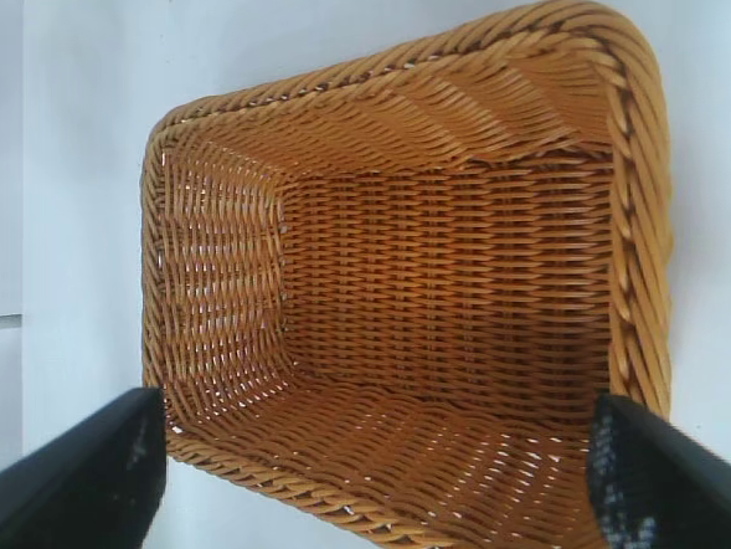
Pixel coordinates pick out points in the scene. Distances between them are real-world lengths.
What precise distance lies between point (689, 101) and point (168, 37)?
0.373m

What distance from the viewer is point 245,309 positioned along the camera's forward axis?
390mm

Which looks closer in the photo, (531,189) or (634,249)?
(634,249)

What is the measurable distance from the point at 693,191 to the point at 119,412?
0.226 m

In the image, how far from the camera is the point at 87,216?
0.562 metres

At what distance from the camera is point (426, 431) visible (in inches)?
11.85

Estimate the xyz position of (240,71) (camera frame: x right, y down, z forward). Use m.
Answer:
(-0.083, -0.134, 0.424)

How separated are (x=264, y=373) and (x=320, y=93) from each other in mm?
191

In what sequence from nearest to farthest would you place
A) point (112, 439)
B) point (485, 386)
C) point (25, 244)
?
point (112, 439) → point (485, 386) → point (25, 244)

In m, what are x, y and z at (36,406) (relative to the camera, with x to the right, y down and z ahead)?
(-0.319, 0.128, 0.632)

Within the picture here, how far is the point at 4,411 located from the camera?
65.7 cm

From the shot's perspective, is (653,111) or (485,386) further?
(485,386)

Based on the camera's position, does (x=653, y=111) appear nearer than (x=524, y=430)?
Yes

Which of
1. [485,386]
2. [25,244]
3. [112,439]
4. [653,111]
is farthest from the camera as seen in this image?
[25,244]

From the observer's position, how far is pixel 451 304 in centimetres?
31.4

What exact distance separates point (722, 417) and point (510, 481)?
0.083 meters

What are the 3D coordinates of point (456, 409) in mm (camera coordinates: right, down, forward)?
(44, 66, 312)

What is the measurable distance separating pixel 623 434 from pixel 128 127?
0.491 m

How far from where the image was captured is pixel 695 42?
24.6 centimetres

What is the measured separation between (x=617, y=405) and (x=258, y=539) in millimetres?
360

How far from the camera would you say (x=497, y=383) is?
29.8cm

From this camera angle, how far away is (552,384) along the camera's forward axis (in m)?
0.280

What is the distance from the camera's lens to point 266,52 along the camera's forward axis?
407mm
